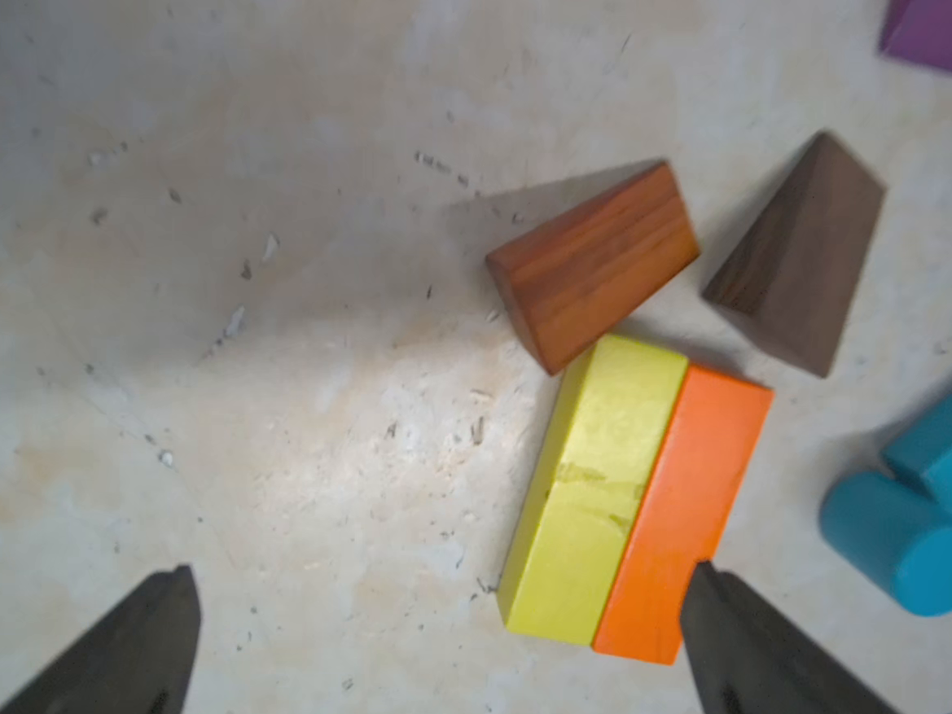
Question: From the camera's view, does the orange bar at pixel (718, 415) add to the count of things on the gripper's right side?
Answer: Yes.

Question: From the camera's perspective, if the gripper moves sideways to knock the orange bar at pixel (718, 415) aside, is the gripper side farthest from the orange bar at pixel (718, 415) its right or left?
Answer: Left.

